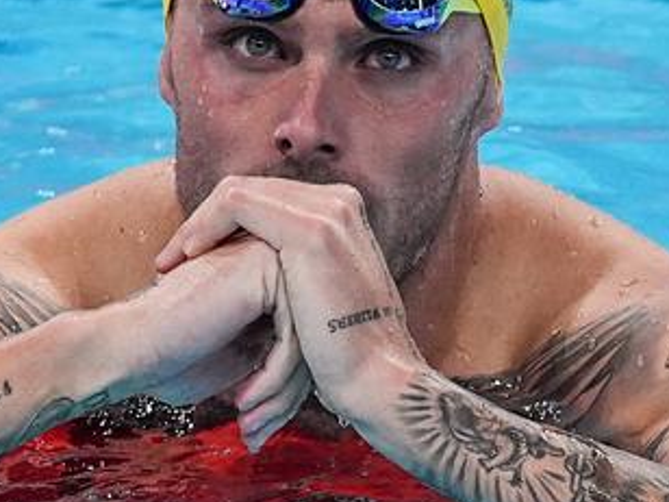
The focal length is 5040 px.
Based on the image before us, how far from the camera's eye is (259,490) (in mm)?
8574

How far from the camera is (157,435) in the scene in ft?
29.8

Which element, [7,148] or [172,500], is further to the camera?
[7,148]

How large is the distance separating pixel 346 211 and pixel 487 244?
1987 millimetres

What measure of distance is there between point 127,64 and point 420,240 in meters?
8.18

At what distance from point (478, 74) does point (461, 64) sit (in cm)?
18

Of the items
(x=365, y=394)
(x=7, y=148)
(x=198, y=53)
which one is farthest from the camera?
(x=7, y=148)

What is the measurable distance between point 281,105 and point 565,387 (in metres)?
1.04

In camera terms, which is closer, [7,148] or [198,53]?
[198,53]

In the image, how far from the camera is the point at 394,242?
28.1ft

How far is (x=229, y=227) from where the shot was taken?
7.48 m

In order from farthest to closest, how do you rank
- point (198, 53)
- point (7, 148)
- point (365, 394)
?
point (7, 148)
point (198, 53)
point (365, 394)

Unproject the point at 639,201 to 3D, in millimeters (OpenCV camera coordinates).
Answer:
(899, -147, 14839)

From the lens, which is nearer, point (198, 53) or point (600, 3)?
point (198, 53)

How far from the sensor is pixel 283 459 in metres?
8.89

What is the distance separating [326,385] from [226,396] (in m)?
1.93

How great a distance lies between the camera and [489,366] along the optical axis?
30.0 ft

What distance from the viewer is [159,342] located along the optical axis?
7292 millimetres

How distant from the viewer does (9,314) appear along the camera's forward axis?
885 centimetres

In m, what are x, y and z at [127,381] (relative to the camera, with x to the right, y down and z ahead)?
(-0.30, 0.19, 7.36)

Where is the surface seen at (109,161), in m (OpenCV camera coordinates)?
(-0.68, -0.27, 15.20)

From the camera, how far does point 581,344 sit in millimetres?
8969

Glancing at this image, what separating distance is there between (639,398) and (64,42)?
8.88 meters
